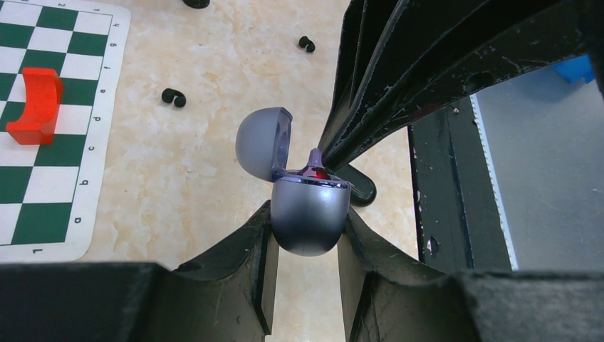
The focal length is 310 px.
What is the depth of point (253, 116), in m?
0.10
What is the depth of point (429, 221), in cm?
37.2
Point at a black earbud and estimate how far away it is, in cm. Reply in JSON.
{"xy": [169, 92], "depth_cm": 34.9}
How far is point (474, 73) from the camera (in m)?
0.10
